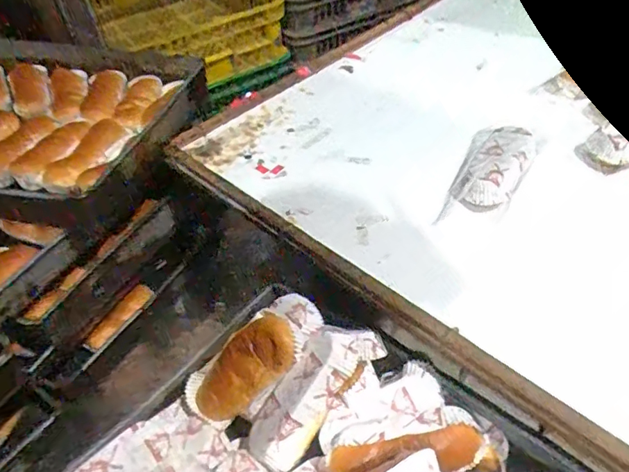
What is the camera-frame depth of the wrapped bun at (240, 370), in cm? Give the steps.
Opposite edges: (193, 413), (289, 323)
Actual size across the line of sight ~ 13.8 cm
Size in the image = sqrt((289 - 193)**2 + (413 - 323)**2) = 132 px
Focal length ~ 510 px
Distance = focal length * actual size / size in the image = 510 * 13.8 / 132 = 53.3 cm
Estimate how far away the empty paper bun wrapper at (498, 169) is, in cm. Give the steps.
Opposite edges: (514, 126), (472, 210)
Actual size across the line of sight ~ 12.2 cm
Size in the image = sqrt((514 - 472)**2 + (210 - 126)**2) = 94 px
Distance = focal length * actual size / size in the image = 510 * 12.2 / 94 = 66.2 cm
